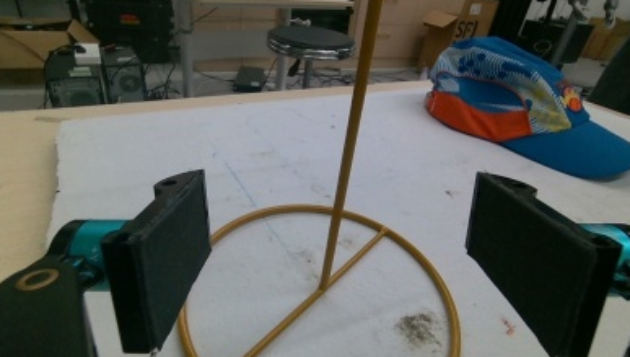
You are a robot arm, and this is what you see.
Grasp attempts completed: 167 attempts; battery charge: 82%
How far is the spot at (489,46) away from the rod at (350,132)? In metres, please. -> 0.398
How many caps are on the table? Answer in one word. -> One
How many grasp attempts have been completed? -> 167 grasp attempts have been completed.
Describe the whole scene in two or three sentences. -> A gripper with two black, flat-faced jaws is open above a table covered with a smudged white sheet, where a gold-coloured stand with a round base and an upright rod is standing. A colourful cap in blue, orange and yellow lies on the right side of the table. Behind it are a round black stool, cardboard boxes, cables and computer equipment.
Could you estimate how far the spot at (179,25) is from the camera? In metres, please. -> 1.709
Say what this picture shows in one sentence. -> The picture shows an open robotic gripper facing a gold-coloured ring-based stand on a white-covered table, with a colourful cap nearby and a cluttered room behind.
